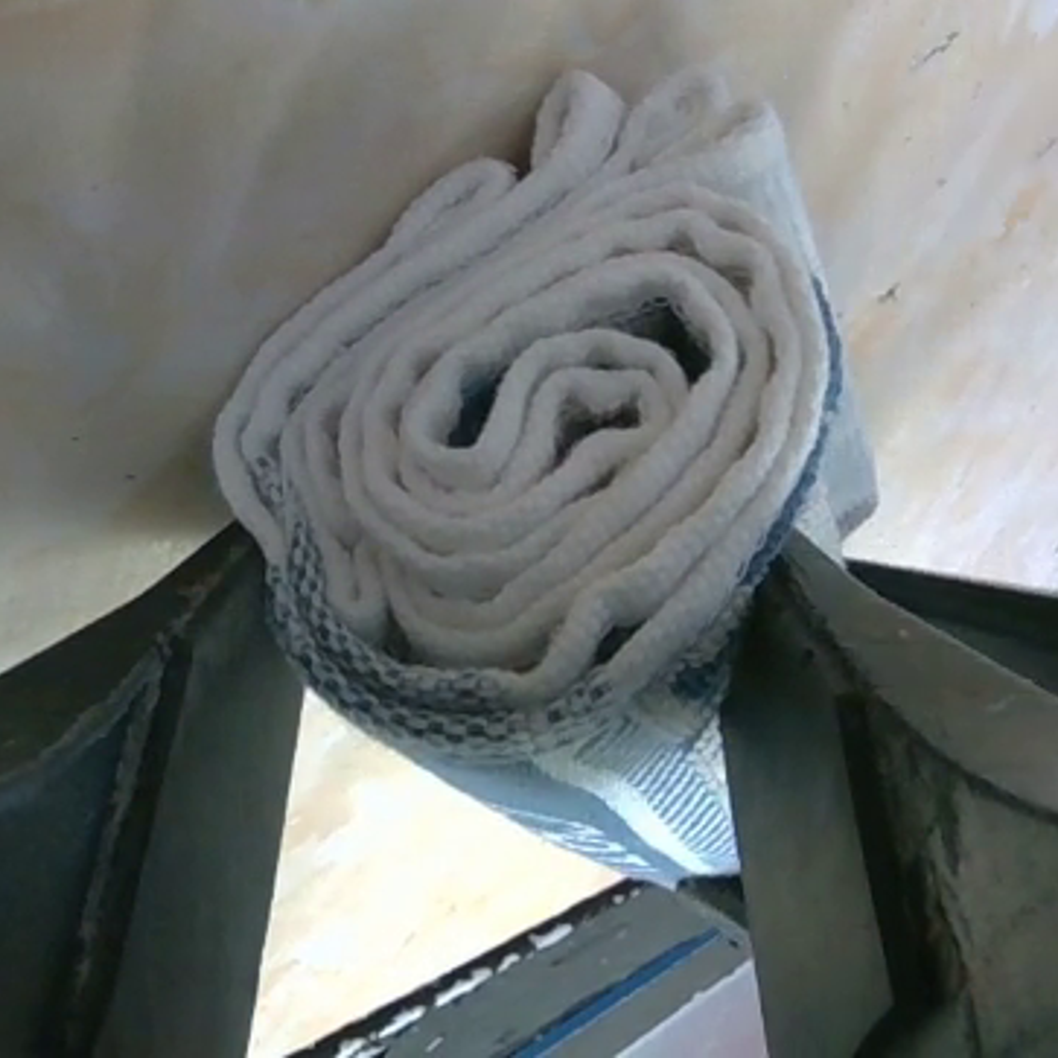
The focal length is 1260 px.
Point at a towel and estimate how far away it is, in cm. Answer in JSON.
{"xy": [537, 429], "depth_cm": 12.1}
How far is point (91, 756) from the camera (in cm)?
7.4
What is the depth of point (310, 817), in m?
0.201
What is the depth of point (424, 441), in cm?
12.1
